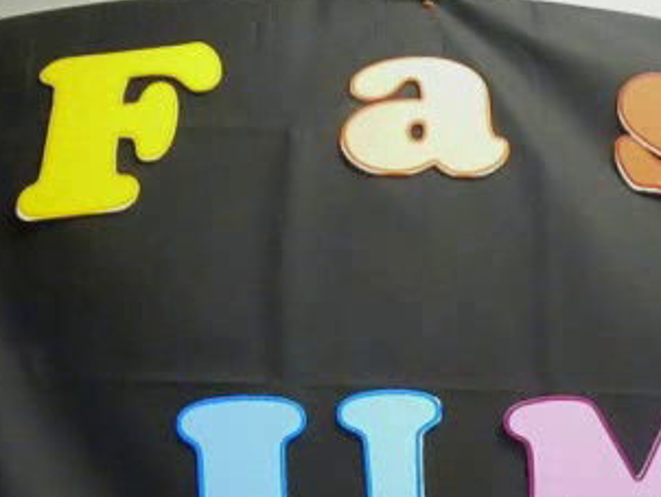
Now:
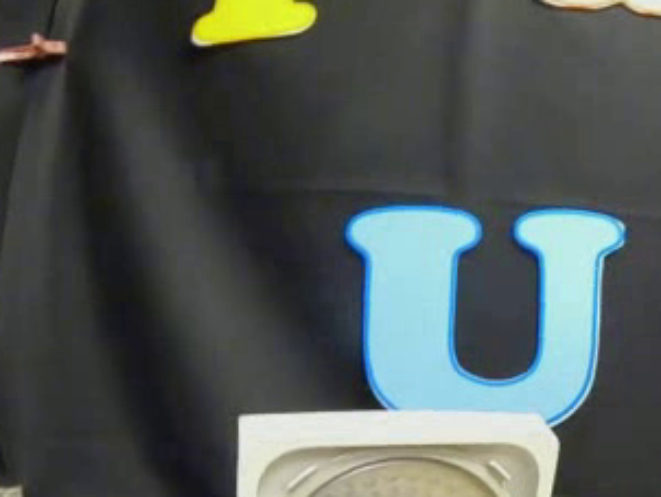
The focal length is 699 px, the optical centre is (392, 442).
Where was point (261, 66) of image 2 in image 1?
[85, 243]
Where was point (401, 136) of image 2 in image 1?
[225, 321]
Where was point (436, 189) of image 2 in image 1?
[261, 376]
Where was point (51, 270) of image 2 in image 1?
out of view
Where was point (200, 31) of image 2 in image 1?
[25, 205]
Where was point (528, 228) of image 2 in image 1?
[351, 412]
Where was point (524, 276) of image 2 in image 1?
[350, 459]
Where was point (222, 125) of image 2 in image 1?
[48, 308]
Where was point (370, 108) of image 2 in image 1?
[194, 290]
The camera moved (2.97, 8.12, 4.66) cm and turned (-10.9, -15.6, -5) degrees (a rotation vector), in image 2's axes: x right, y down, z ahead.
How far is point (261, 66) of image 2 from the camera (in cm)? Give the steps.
Same point in image 1: (85, 243)
Lens distortion: too large to triangulate
Depth by eye ≈ 81.5 cm
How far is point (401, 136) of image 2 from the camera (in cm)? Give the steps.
Same point in image 1: (225, 321)
Lens distortion: too large to triangulate
Depth by eye ≈ 80.1 cm
